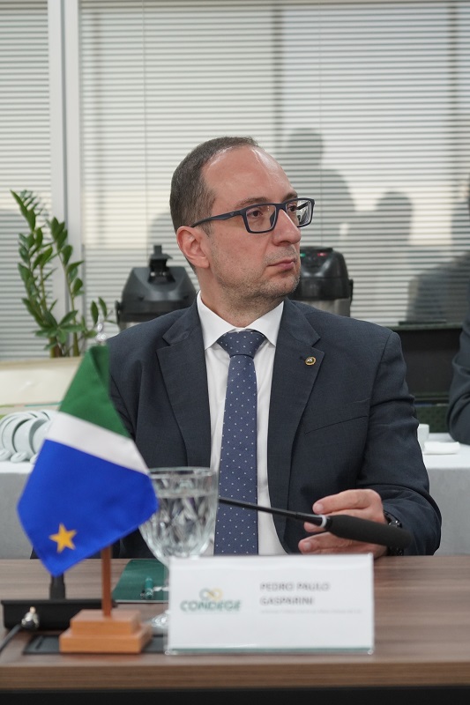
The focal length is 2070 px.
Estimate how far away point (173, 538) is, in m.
2.207
